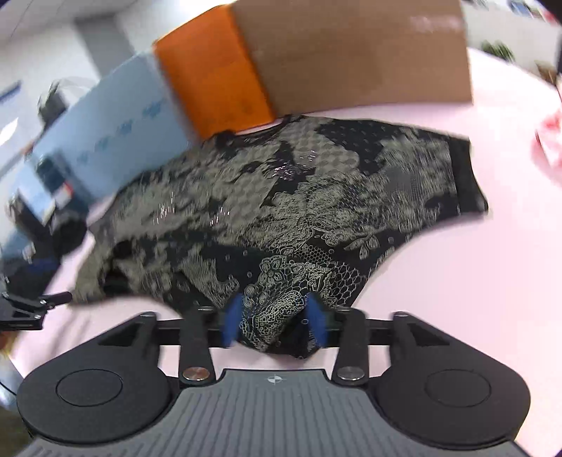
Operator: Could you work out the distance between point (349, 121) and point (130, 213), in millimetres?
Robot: 439 mm
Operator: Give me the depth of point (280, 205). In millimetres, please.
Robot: 304 mm
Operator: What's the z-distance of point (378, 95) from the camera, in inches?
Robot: 15.9 in
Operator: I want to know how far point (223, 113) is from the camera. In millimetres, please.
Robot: 534 mm
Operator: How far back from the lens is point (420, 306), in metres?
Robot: 0.166 m
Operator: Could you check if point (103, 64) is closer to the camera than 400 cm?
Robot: Yes
